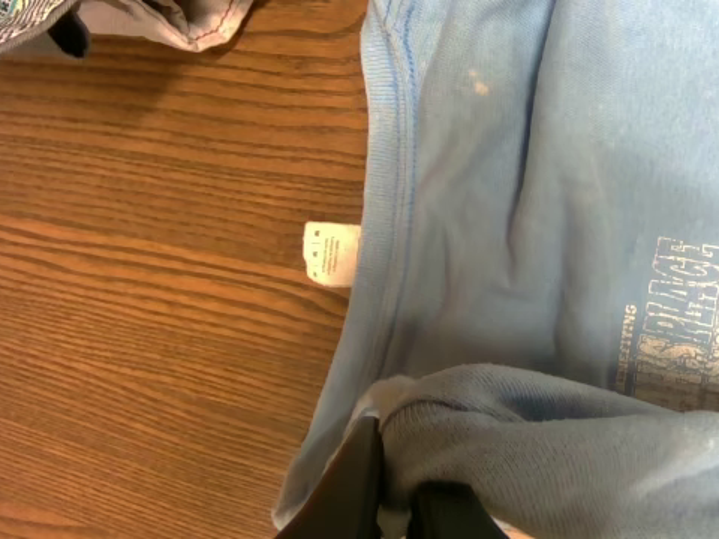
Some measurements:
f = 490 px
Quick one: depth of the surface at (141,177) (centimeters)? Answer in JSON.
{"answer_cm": 23.1}
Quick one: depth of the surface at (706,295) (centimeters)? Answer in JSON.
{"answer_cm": 16.7}
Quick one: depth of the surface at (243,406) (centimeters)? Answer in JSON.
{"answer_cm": 23.3}
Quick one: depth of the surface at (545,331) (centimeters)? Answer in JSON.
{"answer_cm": 18.2}
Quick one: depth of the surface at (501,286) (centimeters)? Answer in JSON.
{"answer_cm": 18.3}
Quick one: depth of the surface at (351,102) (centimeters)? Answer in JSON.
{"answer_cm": 19.7}
